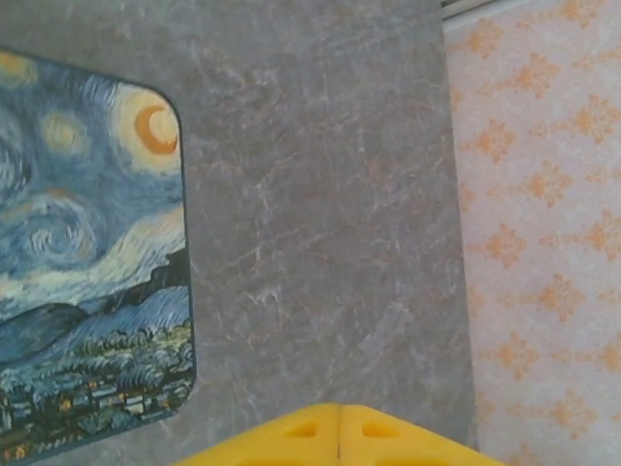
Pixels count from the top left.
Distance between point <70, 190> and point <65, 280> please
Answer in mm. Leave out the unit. 30
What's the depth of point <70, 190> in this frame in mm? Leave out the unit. 174
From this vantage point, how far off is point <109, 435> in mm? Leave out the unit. 176
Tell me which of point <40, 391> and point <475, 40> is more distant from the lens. point <475, 40>
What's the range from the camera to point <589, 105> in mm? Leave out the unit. 599
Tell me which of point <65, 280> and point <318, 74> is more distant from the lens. point <318, 74>
